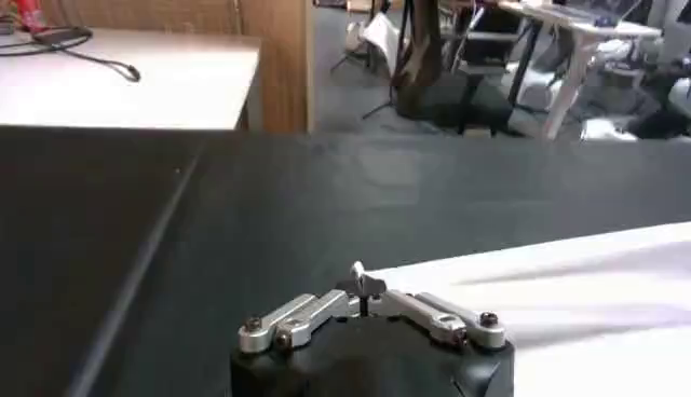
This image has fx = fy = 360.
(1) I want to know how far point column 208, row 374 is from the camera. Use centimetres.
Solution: Close to 26 centimetres.
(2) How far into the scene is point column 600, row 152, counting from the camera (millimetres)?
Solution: Close to 545 millimetres.
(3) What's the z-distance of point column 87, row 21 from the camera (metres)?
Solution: Estimated at 1.08 metres.
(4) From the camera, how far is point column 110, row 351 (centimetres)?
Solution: I'd estimate 27 centimetres.
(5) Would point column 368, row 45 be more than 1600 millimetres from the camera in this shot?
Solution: Yes.
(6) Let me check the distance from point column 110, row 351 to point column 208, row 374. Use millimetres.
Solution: About 80 millimetres, straight-line.
